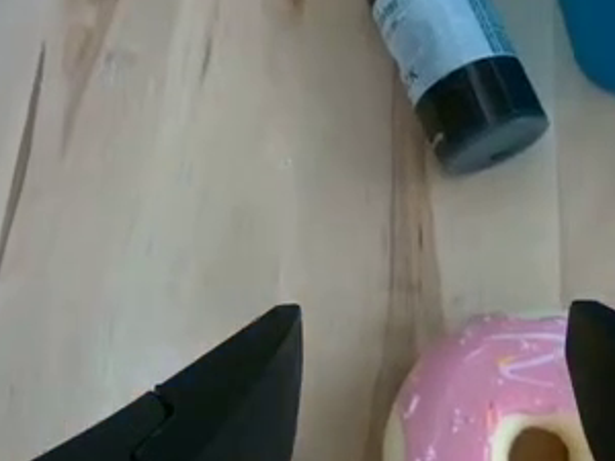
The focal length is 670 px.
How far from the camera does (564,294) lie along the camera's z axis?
200 mm

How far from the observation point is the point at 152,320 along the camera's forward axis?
208mm

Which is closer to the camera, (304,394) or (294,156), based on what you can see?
(304,394)

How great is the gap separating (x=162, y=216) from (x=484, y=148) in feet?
0.337

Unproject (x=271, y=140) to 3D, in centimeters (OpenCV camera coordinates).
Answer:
(-1.1, -3.0, 22.2)

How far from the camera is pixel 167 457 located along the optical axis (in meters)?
0.063

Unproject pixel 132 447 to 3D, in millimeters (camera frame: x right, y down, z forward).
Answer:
(-16, 20, 65)

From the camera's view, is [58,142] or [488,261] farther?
[58,142]

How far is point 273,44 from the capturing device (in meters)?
0.232

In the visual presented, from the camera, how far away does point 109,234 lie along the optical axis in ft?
0.712

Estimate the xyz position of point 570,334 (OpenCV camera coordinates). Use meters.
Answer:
(0.042, 0.017, 0.101)

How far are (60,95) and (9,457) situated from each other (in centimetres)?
11.5

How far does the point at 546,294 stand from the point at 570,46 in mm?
90

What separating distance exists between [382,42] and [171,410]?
183 millimetres

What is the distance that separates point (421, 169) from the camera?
216mm

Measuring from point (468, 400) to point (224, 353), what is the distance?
10.0 centimetres

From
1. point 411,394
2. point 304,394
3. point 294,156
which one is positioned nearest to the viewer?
point 411,394

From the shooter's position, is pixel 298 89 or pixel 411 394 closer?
pixel 411 394

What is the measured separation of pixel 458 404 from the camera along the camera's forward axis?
168mm

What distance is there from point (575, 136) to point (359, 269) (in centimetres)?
8.6

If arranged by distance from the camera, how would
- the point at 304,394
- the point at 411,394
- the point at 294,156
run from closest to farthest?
1. the point at 411,394
2. the point at 304,394
3. the point at 294,156

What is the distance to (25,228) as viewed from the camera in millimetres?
219

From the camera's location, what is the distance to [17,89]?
0.234 metres
